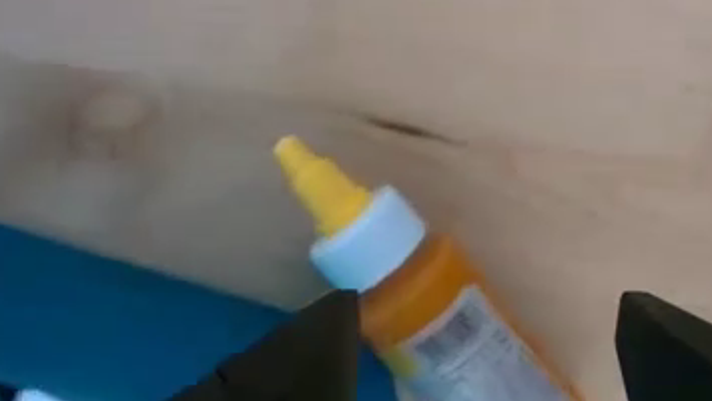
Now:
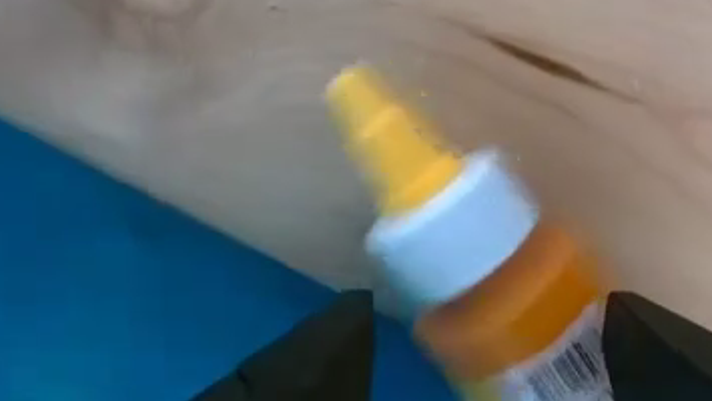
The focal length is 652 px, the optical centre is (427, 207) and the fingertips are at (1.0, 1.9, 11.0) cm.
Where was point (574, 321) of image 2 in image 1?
[457, 297]
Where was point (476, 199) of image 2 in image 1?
[384, 218]
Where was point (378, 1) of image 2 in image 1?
[282, 99]
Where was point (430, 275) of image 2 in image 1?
[355, 274]
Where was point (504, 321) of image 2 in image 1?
[408, 302]
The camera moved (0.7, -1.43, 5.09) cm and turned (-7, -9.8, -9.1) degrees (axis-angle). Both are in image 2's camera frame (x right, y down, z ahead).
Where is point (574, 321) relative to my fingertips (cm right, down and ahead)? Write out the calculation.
Match in image 1: (457, 297)
Lens distortion: small
Without the rotation = (457, 297) rotated by (7, 9.8, 9.1) degrees = (561, 231)
Disparity in y = 231 − 321 = -90 px
Pixels from centre = 231 − 207 = 24 px
Depth = (focal length × move down − pixels from centre × move ahead) / disparity = (652 × (-1.43) − 24 × 5.09) / (-90) = (-932.36 − 122.16) / (-90) = -1054.52 / (-90) = 11.7 cm
Right of the camera = (x − centre x) × depth / focal length = (574 − 427) × 11.7 / 652 = 2.6 cm
Down from the camera = (y − centre y) × depth / focal length = (321 − 207) × 11.7 / 652 = 2.0 cm
Offset = (right, down, depth) − fingertips = (2.6, 2.0, 11.7) − (1.0, 1.9, 11.0) = (1.6, 0.1, 0.7) cm
Between the fingers? maybe
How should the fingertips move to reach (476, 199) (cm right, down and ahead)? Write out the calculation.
Match in image 1: (384, 218)
Lens distortion: small
Without the rotation = (384, 218) rotated by (7, 9.8, 9.1) degrees = (501, 140)
Disparity in y = 140 − 199 = -59 px
Pixels from centre = 140 − 207 = -67 px
Depth = (focal length × move down − pixels from centre × move ahead) / disparity = (652 × (-1.43) − (-67) × 5.09) / (-59) = (-932.36 − (-341.03)) / (-59) = -591.33 / (-59) = 10.0 cm
Right of the camera = (x − centre x) × depth / focal length = (476 − 427) × 10.0 / 652 = 0.8 cm
Down from the camera = (y − centre y) × depth / focal length = (199 − 207) × 10.0 / 652 = -0.1 cm
Offset = (right, down, depth) − fingertips = (0.8, -0.1, 10.0) − (1.0, 1.9, 11.0) = (-0.2, -2.0, -1.0) cm
Between the fingers? no
